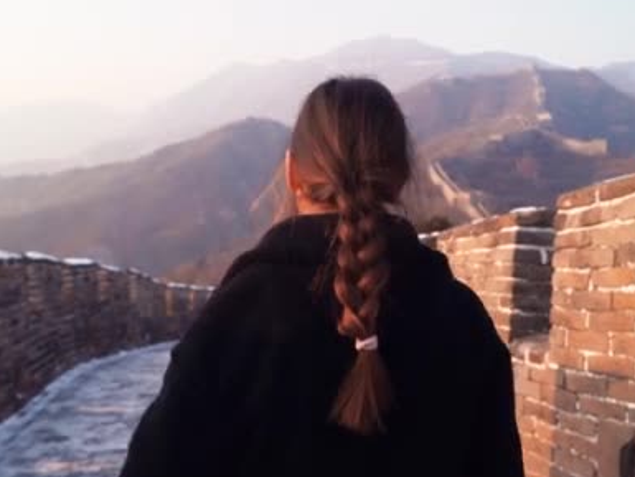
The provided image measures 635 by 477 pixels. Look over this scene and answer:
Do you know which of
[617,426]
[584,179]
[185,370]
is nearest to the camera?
[185,370]

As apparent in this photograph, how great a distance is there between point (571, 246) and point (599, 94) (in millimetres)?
67451

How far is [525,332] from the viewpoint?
15.3 feet

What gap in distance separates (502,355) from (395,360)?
0.78ft

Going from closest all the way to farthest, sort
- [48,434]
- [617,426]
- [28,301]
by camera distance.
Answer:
[617,426] → [48,434] → [28,301]

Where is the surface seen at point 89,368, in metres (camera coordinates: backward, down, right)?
(-10.18, 1.50, -2.62)

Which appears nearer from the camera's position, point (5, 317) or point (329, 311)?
point (329, 311)

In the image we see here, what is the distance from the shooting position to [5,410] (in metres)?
6.64

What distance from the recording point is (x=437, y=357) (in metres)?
1.52

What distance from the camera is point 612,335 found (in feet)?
11.5

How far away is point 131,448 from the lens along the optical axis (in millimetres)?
1459

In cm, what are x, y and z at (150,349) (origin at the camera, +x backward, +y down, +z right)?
(-1374, 171, -258)

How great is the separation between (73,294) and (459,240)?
18.8 ft

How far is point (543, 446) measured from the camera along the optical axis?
422 cm

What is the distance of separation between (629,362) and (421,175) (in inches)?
75.9

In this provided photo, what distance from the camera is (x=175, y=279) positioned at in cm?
3116

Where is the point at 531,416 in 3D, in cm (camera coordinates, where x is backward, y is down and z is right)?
(-436, 85, 102)

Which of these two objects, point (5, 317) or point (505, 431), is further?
point (5, 317)

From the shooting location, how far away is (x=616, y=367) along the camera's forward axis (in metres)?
3.47

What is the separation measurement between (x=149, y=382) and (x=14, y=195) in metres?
59.5

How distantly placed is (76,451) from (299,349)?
15.5ft

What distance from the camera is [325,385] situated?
1.45 m

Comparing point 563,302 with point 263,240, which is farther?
point 563,302
